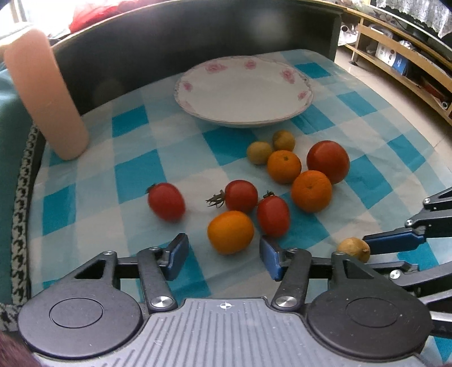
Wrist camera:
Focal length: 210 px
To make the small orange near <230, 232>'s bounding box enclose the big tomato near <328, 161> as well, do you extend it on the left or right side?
Right
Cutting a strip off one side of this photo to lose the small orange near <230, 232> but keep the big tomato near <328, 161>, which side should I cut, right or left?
Left
